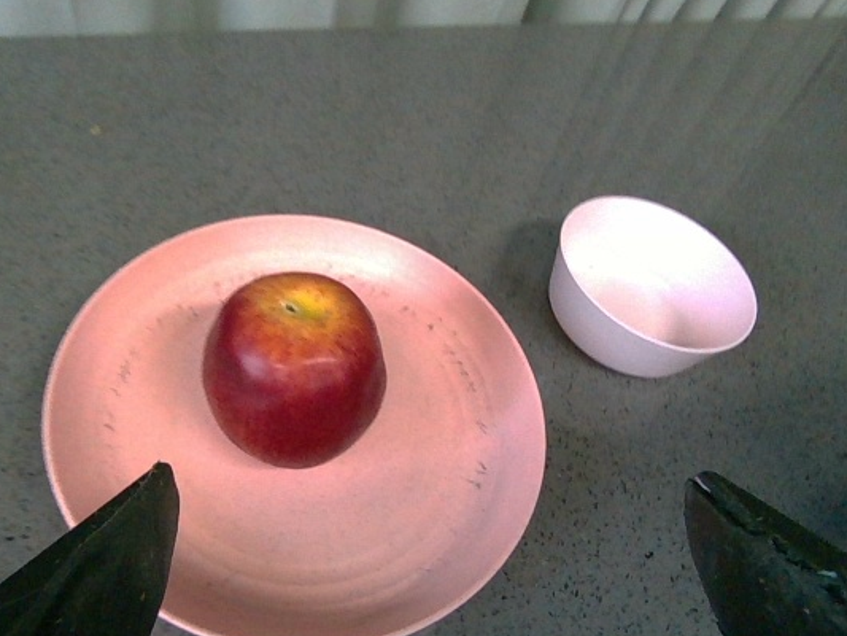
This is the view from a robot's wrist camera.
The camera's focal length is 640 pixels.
If the apple were slid straight up to the top edge of the photo, would it still be in the right half?
no

If the goal is to get the bowl @ (650, 293) farther from the photo's vertical midline, should I tap its right or left side?
left

